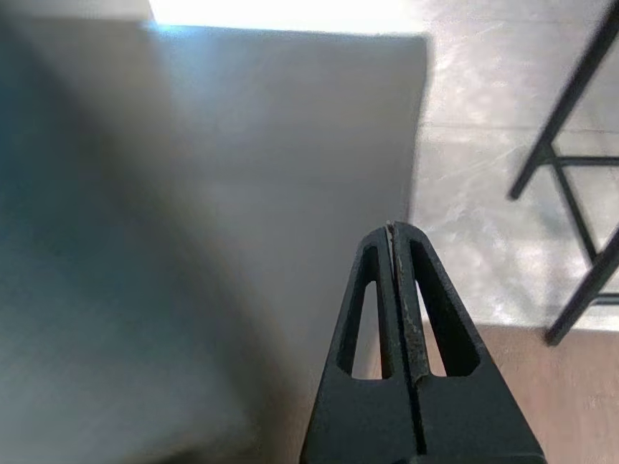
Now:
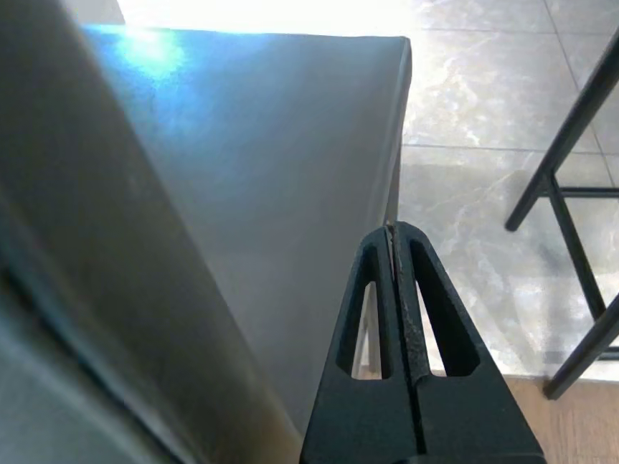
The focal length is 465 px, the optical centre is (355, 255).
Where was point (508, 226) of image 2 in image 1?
[511, 195]
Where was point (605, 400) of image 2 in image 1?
[601, 347]
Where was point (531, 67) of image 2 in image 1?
[532, 53]
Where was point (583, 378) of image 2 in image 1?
[580, 327]
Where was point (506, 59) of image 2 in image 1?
[508, 45]
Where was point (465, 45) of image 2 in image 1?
[469, 33]
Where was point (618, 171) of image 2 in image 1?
[614, 147]
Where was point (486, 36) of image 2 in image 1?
[490, 25]
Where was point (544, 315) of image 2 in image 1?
[544, 274]
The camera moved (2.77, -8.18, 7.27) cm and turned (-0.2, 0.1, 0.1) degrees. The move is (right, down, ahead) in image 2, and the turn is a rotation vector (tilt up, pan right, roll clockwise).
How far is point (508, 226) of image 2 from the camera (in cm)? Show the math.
Same point in image 1: (511, 195)
Lens distortion: small
Corrected for the turn = (511, 195) rotated by (0.2, -0.1, -0.1) degrees = (510, 193)
Shift in y = 193 - 226 = -33 px
Pixels from centre = 193 - 255 = -62 px
Depth = (focal length * move down - pixels from centre * move ahead) / shift = (465 * (-8.18) - (-62) * 7.27) / (-33) = (-3803.7 - (-450.74)) / (-33) = -3352.96 / (-33) = 101.6 cm
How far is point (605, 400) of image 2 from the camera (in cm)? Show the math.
Same point in image 1: (601, 347)
Lens distortion: small
Corrected for the turn = (601, 347) rotated by (0.2, -0.1, -0.1) degrees = (600, 345)
Shift in y = 345 - 400 = -55 px
Pixels from centre = 345 - 255 = 90 px
Depth = (focal length * move down - pixels from centre * move ahead) / shift = (465 * (-8.18) - 90 * 7.27) / (-55) = (-3803.7 - 654.3) / (-55) = -4458 / (-55) = 81.1 cm
